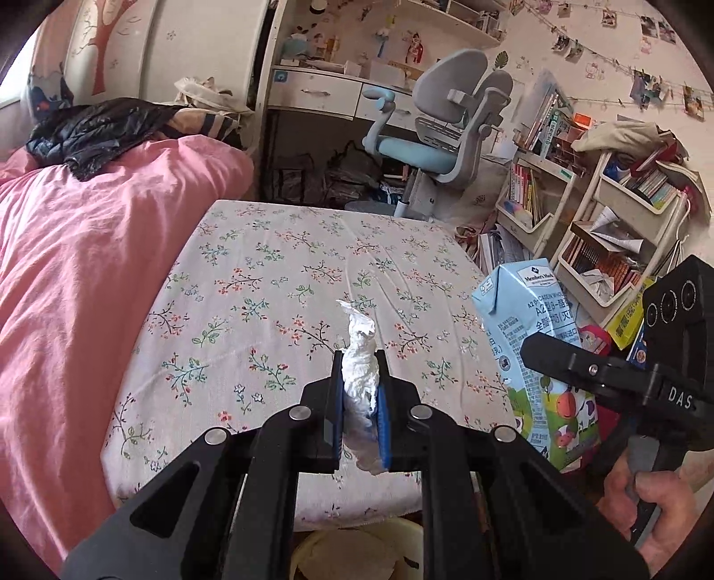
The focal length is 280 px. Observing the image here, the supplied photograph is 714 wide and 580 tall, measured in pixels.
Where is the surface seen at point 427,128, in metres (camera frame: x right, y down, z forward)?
(0.244, -0.547, 0.794)

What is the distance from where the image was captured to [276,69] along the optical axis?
2.921 feet

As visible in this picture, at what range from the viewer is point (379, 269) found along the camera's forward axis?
40.7cm

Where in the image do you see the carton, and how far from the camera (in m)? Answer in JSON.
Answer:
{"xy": [529, 316], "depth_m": 0.129}

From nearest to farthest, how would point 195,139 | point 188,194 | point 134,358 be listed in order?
point 134,358 < point 188,194 < point 195,139

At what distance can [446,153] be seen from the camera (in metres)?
0.82

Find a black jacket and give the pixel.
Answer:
(98,130)

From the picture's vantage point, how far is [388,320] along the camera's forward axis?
0.32 m

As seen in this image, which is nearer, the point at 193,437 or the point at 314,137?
the point at 193,437

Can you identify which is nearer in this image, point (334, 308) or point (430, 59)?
point (334, 308)

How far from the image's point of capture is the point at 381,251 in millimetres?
451

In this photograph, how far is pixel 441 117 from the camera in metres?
0.75

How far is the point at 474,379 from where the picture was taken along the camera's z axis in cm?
27.2

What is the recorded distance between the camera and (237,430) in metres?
0.18

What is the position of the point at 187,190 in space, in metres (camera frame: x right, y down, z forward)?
(-0.310, -0.185, 0.416)

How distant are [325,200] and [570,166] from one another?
4.254ft

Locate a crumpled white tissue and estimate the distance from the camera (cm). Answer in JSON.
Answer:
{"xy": [359, 370], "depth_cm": 10.0}

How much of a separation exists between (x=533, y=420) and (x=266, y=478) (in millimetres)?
153

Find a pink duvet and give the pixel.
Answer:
(80, 250)

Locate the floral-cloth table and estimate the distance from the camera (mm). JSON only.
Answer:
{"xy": [277, 286], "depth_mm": 327}

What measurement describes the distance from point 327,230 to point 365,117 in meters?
0.98

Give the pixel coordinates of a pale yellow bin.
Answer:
[357,553]

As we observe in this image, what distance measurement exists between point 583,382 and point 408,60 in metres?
1.97
